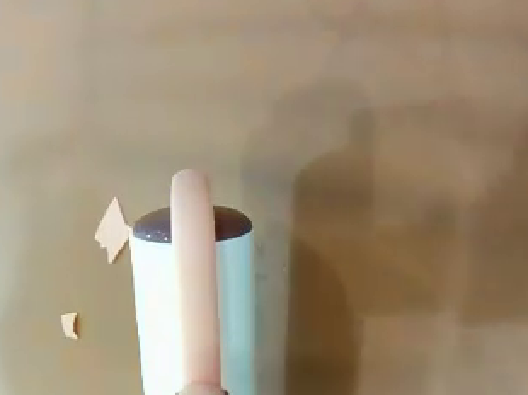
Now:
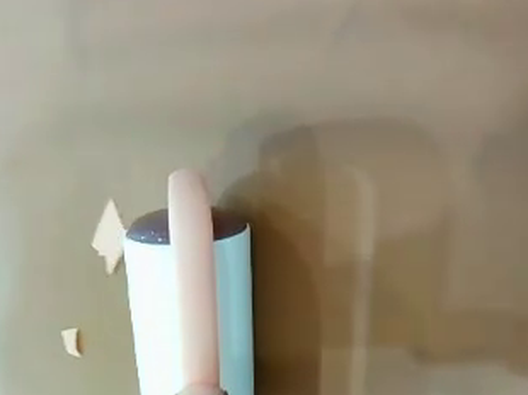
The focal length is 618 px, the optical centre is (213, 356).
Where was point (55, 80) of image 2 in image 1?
[66, 86]
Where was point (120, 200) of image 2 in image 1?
[124, 197]
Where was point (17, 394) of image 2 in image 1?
[14, 375]
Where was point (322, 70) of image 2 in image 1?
[307, 97]
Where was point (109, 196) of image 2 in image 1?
[113, 193]
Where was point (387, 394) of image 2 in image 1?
[353, 374]
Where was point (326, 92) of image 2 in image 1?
[309, 116]
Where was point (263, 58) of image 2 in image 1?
[257, 82]
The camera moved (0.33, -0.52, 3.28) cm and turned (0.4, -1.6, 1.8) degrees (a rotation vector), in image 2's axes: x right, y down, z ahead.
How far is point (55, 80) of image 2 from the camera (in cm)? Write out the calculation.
Same point in image 1: (66, 86)
Lens distortion: too large to triangulate
Depth by eye ≈ 29.3 cm
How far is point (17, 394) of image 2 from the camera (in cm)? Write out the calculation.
Same point in image 1: (14, 375)
Lens distortion: too large to triangulate
Depth by eye ≈ 48.2 cm
